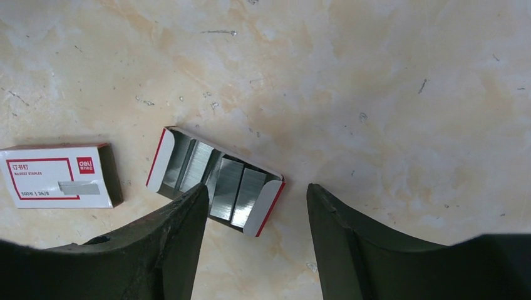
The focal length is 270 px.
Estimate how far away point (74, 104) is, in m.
0.157
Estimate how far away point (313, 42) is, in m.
0.132
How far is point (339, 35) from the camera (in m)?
0.129
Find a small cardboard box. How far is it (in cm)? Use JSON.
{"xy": [61, 176], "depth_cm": 15.8}
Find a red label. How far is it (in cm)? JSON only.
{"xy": [85, 165], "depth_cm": 15.4}
